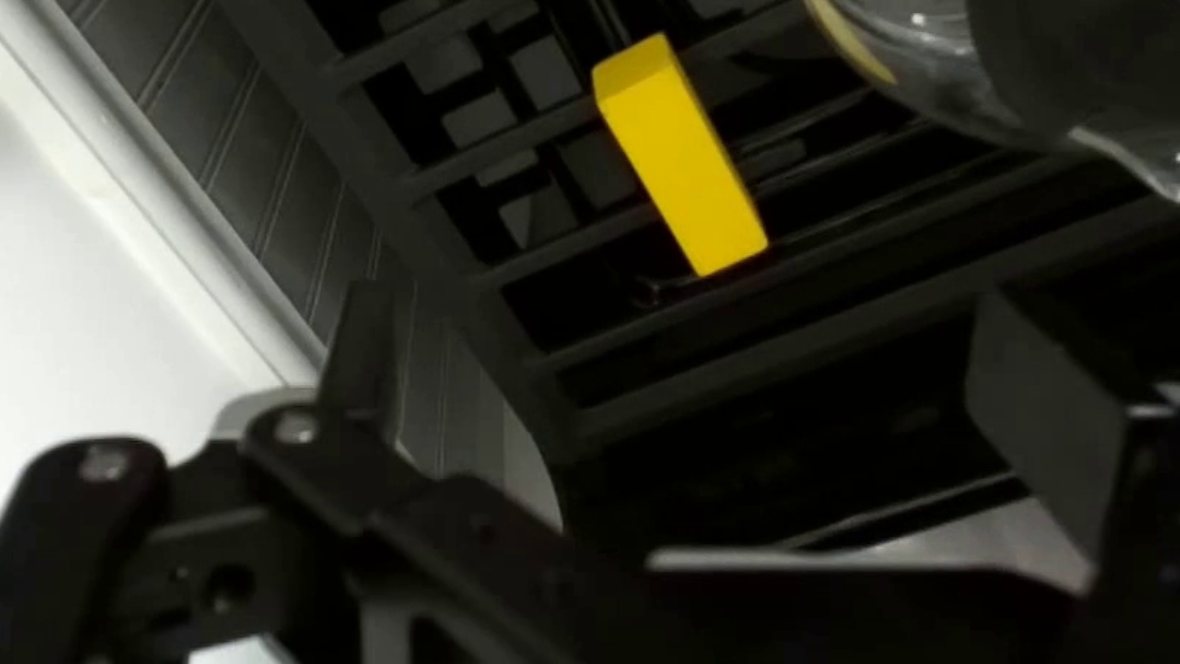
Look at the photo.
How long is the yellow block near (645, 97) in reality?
8.4 centimetres
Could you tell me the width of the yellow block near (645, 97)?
2.8 centimetres
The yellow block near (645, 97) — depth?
33.8 centimetres
